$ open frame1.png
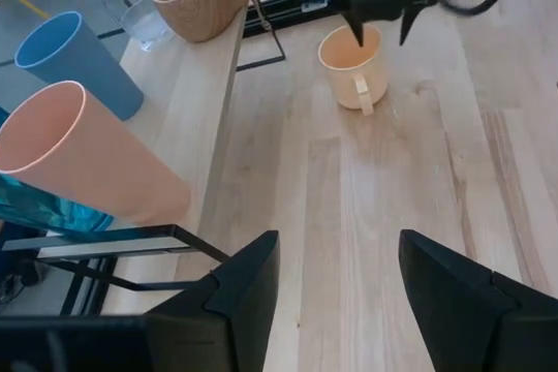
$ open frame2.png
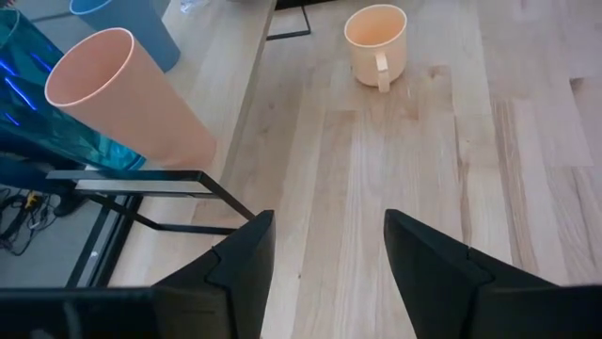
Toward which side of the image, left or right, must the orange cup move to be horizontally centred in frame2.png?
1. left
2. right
2
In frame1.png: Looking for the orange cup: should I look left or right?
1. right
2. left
2
